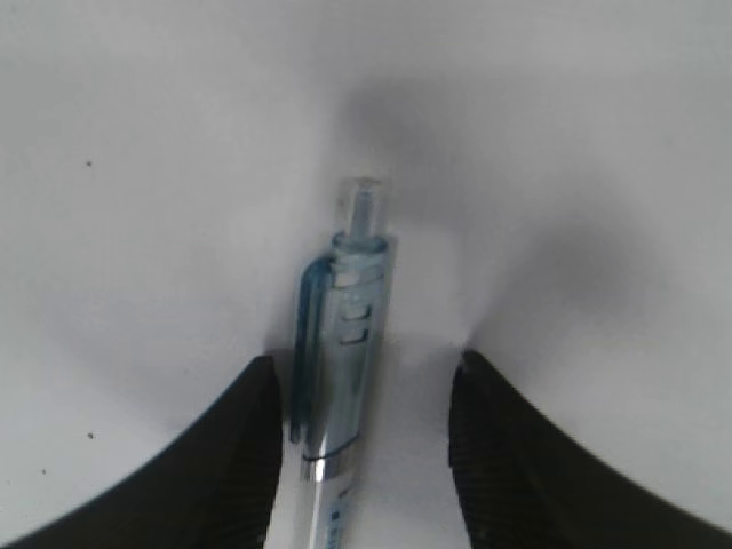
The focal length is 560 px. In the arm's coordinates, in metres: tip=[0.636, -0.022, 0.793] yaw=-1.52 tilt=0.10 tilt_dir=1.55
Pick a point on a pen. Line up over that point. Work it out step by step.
Pen: at (343, 333)
Where the gripper would land: (363, 370)
Offset right in the picture ≈ -0.002 m
Offset up in the picture ≈ 0.016 m
Picture right, in the arm's axes = (cos(yaw), sin(yaw)) = (cos(-1.52), sin(-1.52)) = (0.051, -0.999)
Picture up, in the arm's axes = (-sin(yaw), cos(yaw)) = (0.999, 0.051)
Move = offset right · picture right + offset up · picture up = -0.002 · (0.051, -0.999) + 0.016 · (0.999, 0.051) = (0.016, 0.003) m
Goal = tip + move = (0.636, -0.022) + (0.016, 0.003) = (0.652, -0.019) m
Length of the move = √(0.016² + 0.003²) = 0.016 m
Lined up before the move (within 0.02 m)? 0.016 < 0.02, so yes
